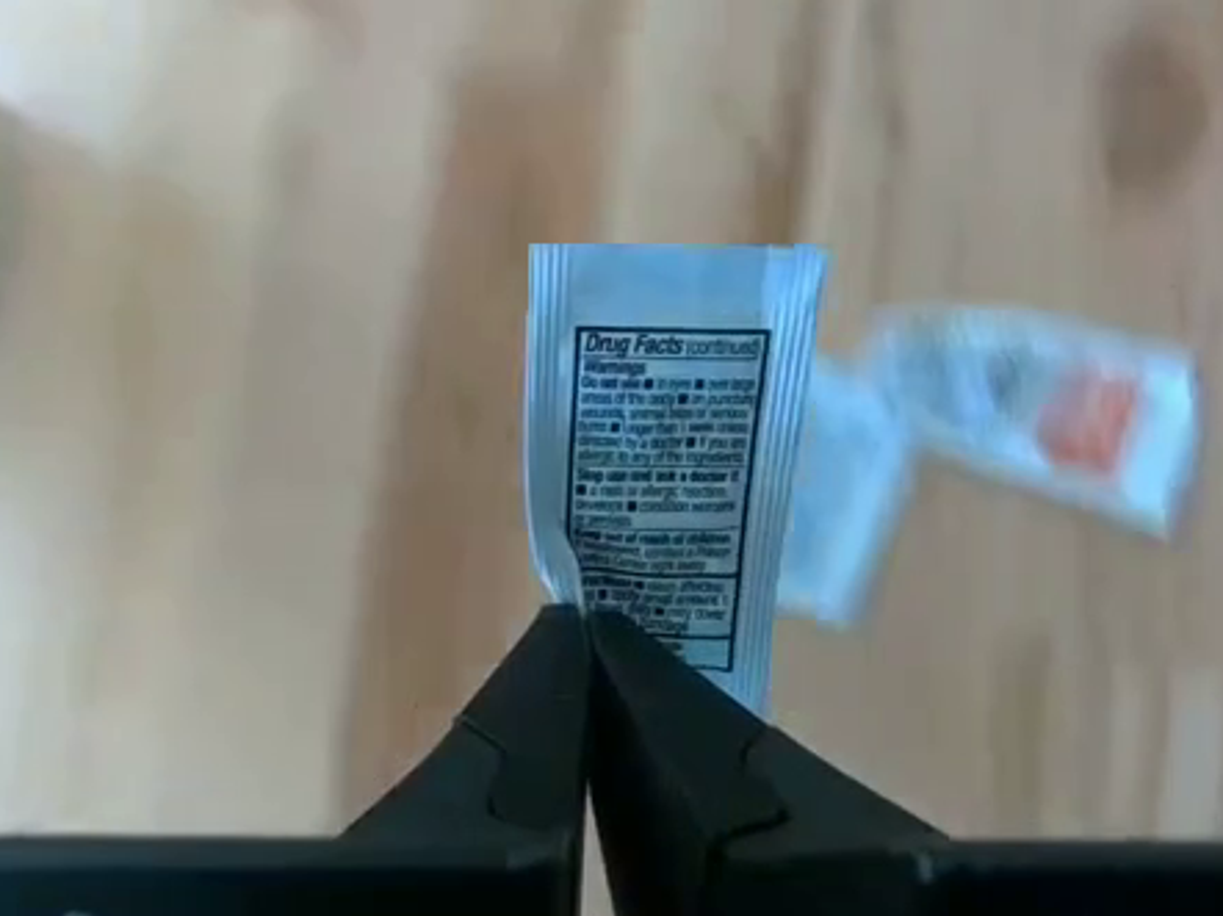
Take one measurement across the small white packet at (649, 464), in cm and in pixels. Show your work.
Physical size ≈ 3.1 cm
Edge pixels: (523, 449), (792, 482)
Size in pixels = √((792 − 523)² + (482 − 449)²) = 271 px
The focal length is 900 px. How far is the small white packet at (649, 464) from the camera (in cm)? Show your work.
Distance = focal length × physical size / size in pixels = 900 × 3.1 / 271 = 10.3 cm
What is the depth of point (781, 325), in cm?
9.9
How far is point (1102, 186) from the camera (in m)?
0.180
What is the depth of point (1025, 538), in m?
0.176
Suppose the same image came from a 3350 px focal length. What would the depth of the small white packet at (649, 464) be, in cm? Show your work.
Distance = focal length × physical size / size in pixels = 3350 × 3.1 / 271 = 38.3 cm
